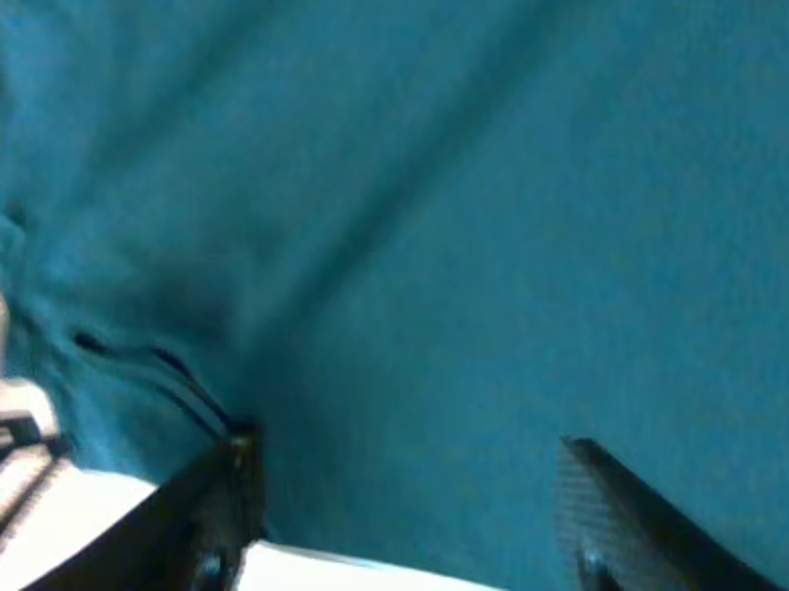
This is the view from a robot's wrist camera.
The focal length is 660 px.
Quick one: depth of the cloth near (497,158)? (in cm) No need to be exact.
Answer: 26 centimeters
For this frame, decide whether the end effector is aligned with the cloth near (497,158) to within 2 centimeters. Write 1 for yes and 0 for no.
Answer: 0
